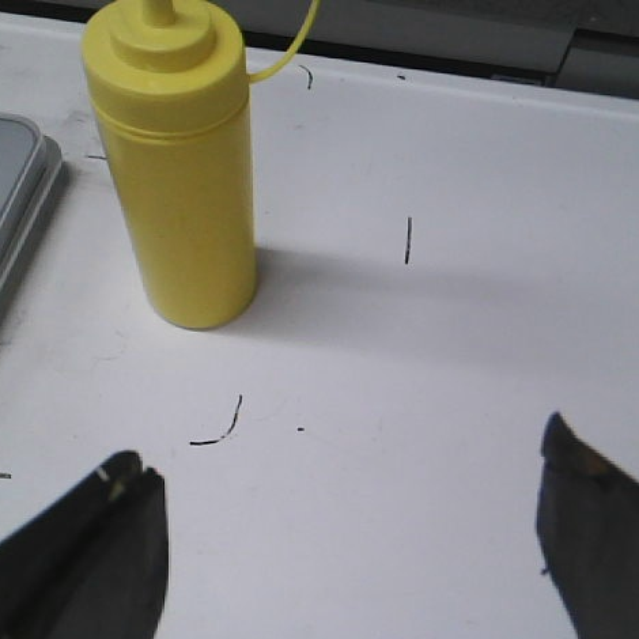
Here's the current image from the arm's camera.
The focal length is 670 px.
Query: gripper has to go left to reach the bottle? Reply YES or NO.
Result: YES
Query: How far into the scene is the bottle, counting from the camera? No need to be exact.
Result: approx. 10 inches
